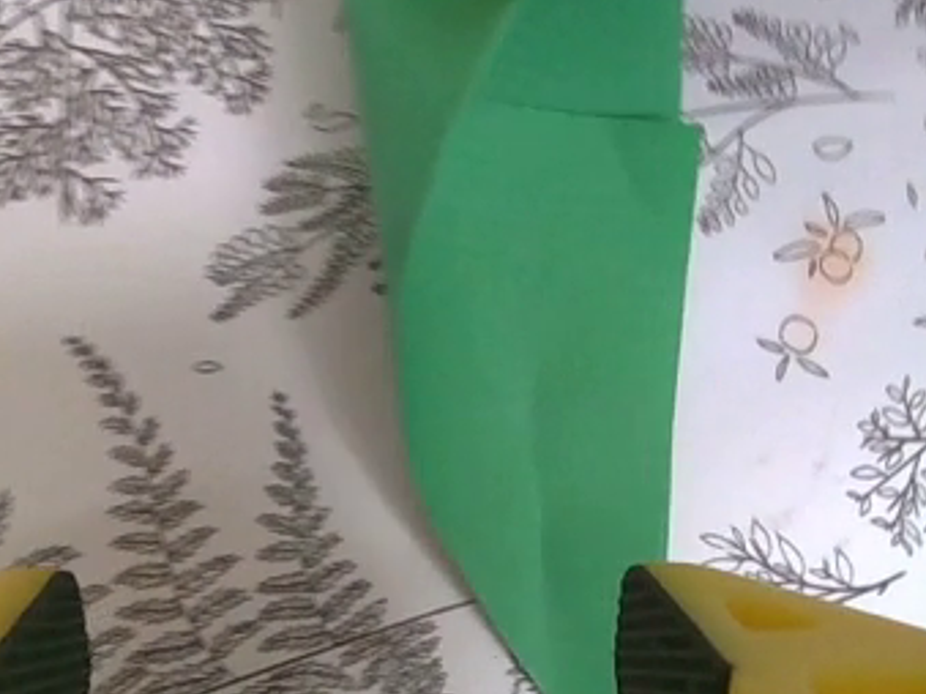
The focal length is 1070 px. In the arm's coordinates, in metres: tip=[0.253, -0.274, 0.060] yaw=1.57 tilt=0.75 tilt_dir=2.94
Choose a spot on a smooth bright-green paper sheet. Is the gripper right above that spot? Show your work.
Smooth bright-green paper sheet: at (531, 140)
Spot straight below the gripper: (284, 585)
Gap right in the picture ~ 0.035 m
Gap up in the picture ~ 0.061 m
Picture right, in the arm's axes = (cos(yaw), sin(yaw)) = (cos(1.57), sin(1.57)) = (0.001, 1.000)
Picture up, in the arm's axes = (-sin(yaw), cos(yaw)) = (-1.000, 0.001)
Move = gap right * picture right + gap up * picture up = 0.035 * (0.001, 1.000) + 0.061 * (-1.000, 0.001) = (-0.061, 0.035) m
Goal = tip + move = (0.253, -0.274) + (-0.061, 0.035) = (0.192, -0.239) m
Distance to move = sqrt((-0.061)**2 + 0.035**2) = 0.070 m
Lined up (within 0.02 m)? 0.070 >= 0.02, so no
